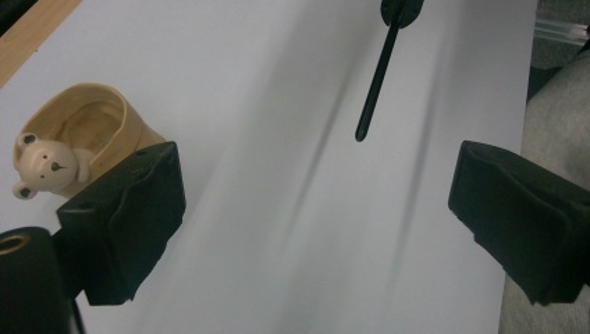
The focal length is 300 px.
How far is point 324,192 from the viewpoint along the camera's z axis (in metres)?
0.241

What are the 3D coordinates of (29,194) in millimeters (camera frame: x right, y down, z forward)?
(-143, 15, 162)

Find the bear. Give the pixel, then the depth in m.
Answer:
[45,167], 0.157 m

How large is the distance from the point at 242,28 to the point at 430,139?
22.5cm

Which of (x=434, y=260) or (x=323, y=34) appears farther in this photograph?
(x=323, y=34)

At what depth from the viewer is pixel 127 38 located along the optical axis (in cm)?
33.6

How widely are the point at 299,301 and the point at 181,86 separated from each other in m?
0.227

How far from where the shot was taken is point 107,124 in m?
0.236

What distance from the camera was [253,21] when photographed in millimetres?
329

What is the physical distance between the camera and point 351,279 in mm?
213

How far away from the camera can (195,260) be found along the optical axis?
0.748 ft

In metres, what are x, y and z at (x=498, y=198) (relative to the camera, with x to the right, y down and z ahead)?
(0.050, 0.008, 0.073)

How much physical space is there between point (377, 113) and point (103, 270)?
0.798 feet

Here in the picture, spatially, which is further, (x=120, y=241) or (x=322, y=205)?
(x=322, y=205)

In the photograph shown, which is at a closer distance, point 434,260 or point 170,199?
point 170,199

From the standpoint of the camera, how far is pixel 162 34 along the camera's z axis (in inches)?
13.15

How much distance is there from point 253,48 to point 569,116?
11.94 inches

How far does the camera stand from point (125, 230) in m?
0.066
